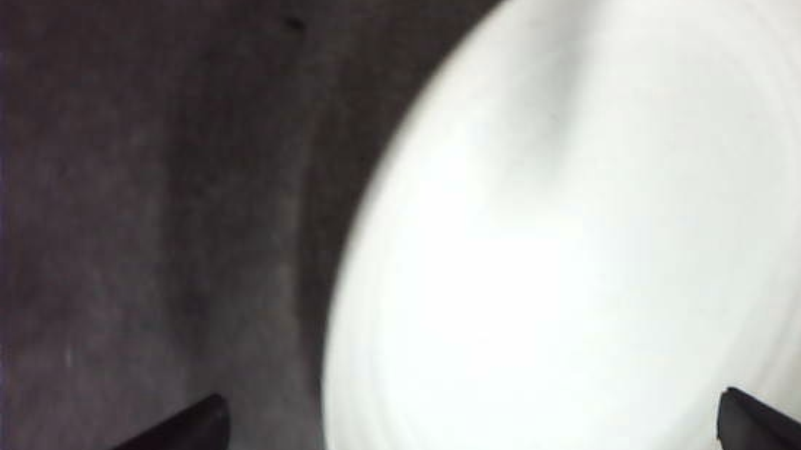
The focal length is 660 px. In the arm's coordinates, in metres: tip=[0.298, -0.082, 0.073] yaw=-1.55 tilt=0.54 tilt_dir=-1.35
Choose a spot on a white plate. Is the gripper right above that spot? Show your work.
White plate: at (610, 265)
Where the gripper would land: (384, 331)
Gap right in the image ≈ 0.075 m
Gap up in the image ≈ 0.004 m
Image right, in the arm's axes = (cos(yaw), sin(yaw)) = (cos(-1.55), sin(-1.55)) = (0.021, -1.000)
Image up, in the arm's axes = (-sin(yaw), cos(yaw)) = (1.000, 0.021)
Move = gap right · image right + gap up · image up = 0.075 · (0.021, -1.000) + 0.004 · (1.000, 0.021) = (0.006, -0.075) m
New position = tip + move = (0.298, -0.082) + (0.006, -0.075) = (0.304, -0.157) m
Length of the move = √(0.006² + (-0.075)²) = 0.075 m
Lined up (within 0.02 m)? 0.075 ≥ 0.02, so no
